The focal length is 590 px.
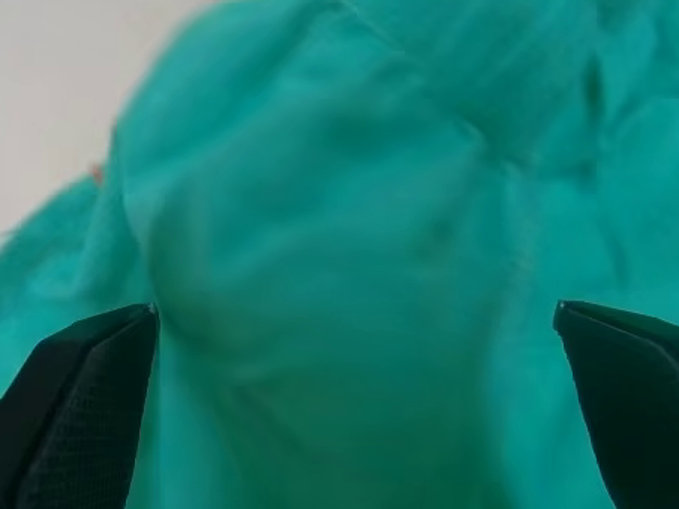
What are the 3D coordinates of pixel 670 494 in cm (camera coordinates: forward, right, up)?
(7.7, 4.3, -3.1)

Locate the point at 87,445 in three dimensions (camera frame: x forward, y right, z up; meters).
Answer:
(0.071, -0.031, -0.024)

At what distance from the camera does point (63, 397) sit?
0.067 m

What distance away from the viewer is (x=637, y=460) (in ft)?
0.275

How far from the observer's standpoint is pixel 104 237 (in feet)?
0.344

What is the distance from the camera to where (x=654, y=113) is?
14.3cm

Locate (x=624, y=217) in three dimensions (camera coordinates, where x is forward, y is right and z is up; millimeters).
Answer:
(135, 64, 8)

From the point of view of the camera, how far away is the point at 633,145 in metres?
0.139

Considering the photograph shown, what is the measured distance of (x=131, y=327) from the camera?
0.295 feet

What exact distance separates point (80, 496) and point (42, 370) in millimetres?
16

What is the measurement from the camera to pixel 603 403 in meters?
0.093

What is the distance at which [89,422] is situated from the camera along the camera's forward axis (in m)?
0.072

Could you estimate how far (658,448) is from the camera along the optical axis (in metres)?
0.079
